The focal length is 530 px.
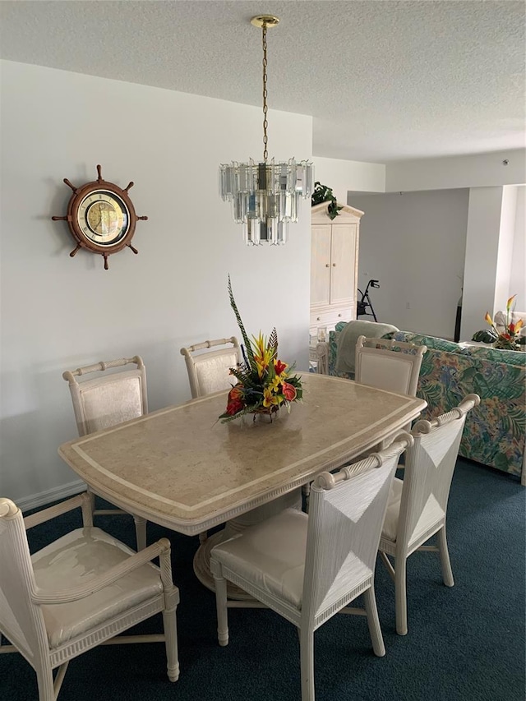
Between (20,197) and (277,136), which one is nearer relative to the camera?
(20,197)

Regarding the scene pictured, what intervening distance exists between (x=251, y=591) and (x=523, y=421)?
2.30 meters

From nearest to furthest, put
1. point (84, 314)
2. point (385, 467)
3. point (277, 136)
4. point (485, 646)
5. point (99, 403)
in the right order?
point (385, 467)
point (485, 646)
point (99, 403)
point (84, 314)
point (277, 136)

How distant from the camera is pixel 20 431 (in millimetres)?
3125

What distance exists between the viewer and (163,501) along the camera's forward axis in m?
1.83

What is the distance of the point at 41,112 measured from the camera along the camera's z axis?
2.95 metres

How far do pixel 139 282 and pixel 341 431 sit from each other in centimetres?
182

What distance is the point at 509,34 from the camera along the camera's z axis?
8.04 ft

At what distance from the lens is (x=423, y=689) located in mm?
1956

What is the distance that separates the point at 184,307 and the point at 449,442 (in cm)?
220

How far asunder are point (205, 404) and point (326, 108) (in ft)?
8.21

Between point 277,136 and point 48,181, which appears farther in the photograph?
point 277,136

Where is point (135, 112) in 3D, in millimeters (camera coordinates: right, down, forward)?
(-807, -1506, 3328)

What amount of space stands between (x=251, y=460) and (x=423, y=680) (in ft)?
3.43

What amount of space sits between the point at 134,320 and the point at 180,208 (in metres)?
0.86

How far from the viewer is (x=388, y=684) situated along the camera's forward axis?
1981mm

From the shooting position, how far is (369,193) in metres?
7.91

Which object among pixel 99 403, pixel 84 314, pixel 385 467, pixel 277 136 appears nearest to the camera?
pixel 385 467

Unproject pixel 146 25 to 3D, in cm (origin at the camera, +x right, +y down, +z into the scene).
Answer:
(-51, -143, 232)

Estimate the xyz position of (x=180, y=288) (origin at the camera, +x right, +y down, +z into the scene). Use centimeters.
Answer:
(-59, -45, 376)

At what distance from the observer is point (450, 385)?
3.79 meters

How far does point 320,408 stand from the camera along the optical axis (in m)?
2.73

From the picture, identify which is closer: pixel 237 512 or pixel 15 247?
pixel 237 512
